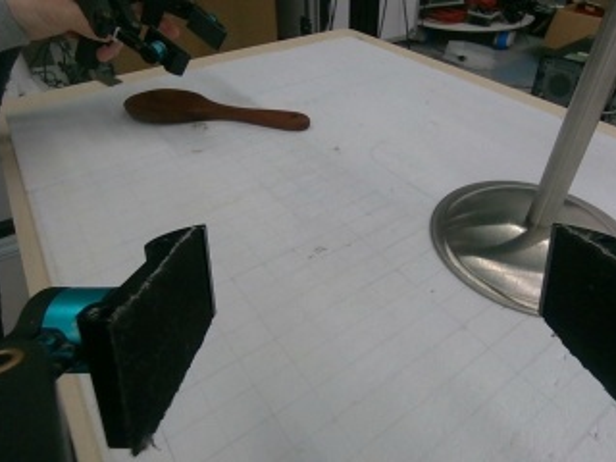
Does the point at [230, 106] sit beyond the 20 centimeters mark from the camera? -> yes
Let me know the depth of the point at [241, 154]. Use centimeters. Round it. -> The range from the camera to the point at [241, 154] is 41 centimeters.
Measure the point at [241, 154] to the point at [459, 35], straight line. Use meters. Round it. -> The actual distance between the point at [241, 154] and the point at [459, 35] is close to 2.80 meters.
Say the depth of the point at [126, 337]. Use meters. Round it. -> From the viewpoint of this photo, the point at [126, 337] is 0.06 meters away.
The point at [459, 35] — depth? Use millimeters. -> The point at [459, 35] lies at roughly 2694 millimeters from the camera.
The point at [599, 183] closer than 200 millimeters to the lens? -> no
